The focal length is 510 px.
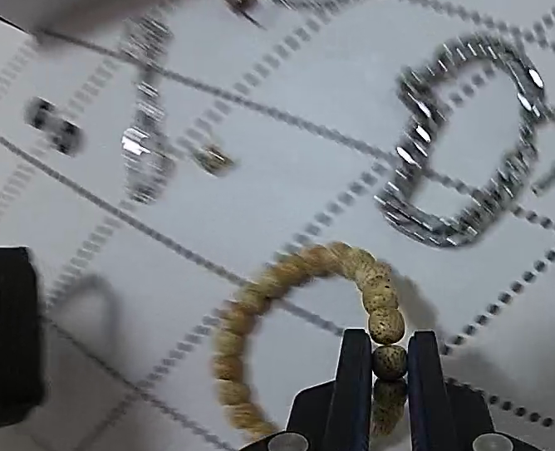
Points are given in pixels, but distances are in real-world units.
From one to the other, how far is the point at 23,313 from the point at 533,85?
190mm

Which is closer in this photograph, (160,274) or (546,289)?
(546,289)

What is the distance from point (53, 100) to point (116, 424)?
145 millimetres

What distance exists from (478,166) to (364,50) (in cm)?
5.7

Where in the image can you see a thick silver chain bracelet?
(475,159)

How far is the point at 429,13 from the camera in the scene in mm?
163

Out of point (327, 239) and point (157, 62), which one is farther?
point (157, 62)

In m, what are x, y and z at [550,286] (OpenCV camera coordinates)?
(0.082, 0.019, 0.140)

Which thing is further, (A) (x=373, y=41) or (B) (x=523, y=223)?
(A) (x=373, y=41)

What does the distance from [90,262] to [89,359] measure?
0.04 metres

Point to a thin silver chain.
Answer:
[148,115]

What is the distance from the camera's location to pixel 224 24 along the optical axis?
192 mm

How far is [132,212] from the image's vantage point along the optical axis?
0.20m

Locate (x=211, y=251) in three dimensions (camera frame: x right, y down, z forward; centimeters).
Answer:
(-2.4, 0.9, 18.2)

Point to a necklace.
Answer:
[306,2]

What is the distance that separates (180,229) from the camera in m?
0.19

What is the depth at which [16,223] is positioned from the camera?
8.79 inches

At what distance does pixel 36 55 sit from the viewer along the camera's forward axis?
0.23 m

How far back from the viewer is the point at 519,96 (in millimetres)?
149

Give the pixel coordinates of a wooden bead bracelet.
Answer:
[306, 284]

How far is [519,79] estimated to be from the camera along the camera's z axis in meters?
0.15
